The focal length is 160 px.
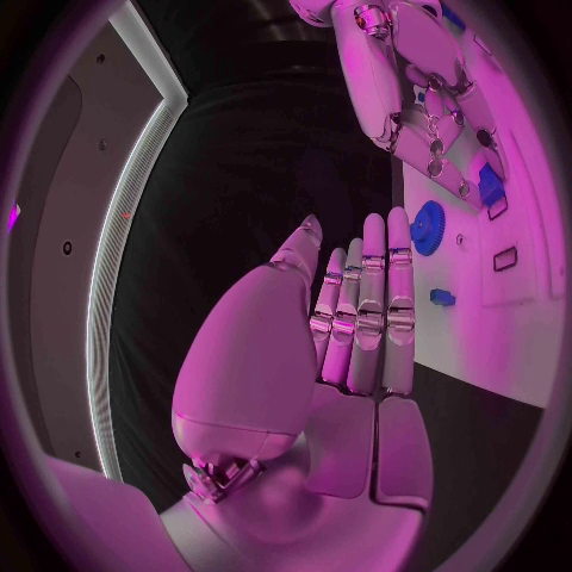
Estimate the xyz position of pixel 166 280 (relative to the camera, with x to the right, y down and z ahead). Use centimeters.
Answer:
(-71.7, -2.7, 79.5)

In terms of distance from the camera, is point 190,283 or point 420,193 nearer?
point 420,193

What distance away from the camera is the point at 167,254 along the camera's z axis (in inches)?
32.20

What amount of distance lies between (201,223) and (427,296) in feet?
3.114

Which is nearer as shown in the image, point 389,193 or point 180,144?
point 389,193

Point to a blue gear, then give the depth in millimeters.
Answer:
(427, 223), 162 millimeters

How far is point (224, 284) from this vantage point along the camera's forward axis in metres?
0.728

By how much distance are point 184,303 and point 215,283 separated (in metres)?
0.217

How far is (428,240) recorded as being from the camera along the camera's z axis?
16.6 cm

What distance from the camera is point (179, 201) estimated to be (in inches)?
33.51

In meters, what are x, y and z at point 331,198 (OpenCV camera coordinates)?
(0.197, -0.320, 0.681)

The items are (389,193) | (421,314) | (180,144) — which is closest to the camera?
(421,314)

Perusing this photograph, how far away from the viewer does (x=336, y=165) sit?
686 mm

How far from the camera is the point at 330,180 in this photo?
687 millimetres

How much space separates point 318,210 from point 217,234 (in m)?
0.505

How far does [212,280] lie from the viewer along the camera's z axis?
741 millimetres

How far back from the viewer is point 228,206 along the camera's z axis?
2.521ft

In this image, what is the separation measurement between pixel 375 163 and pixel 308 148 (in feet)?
1.149
